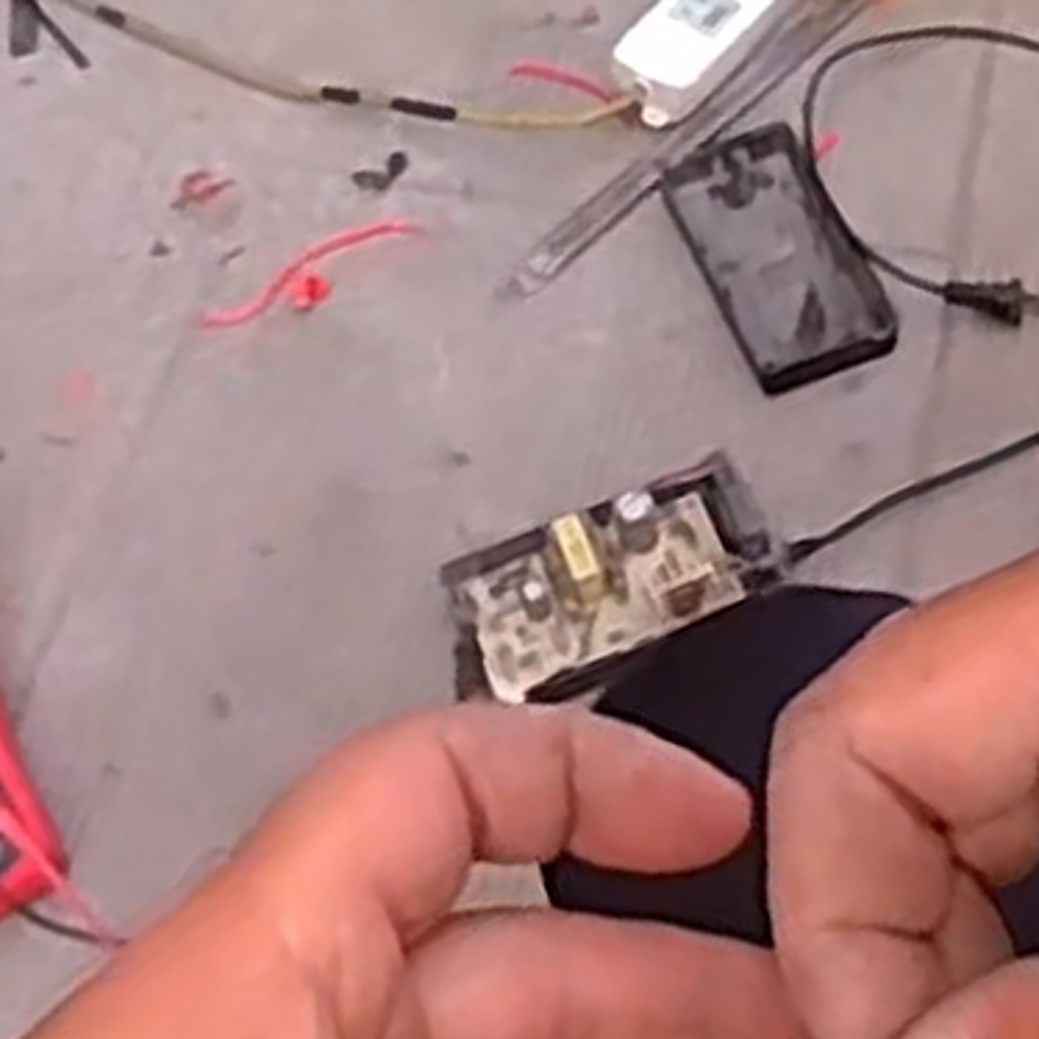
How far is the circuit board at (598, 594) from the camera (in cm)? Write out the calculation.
Edge pixels: (459, 682), (743, 560)
Actual span ≈ 14.5 cm
Span in the image = √((743 − 459)² + (682 − 560)²) = 309 px
Focal length ≈ 1940 px
Depth = focal length × actual span ÷ span in the image = 1940 × 14.5 ÷ 309 = 91.0 cm
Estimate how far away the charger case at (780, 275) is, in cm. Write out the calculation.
Edge pixels: (720, 139), (841, 373)
Actual span ≈ 14.1 cm
Span in the image = √((841 − 720)² + (373 − 139)²) = 263 px
Depth = focal length × actual span ÷ span in the image = 1940 × 14.1 ÷ 263 = 104.0 cm
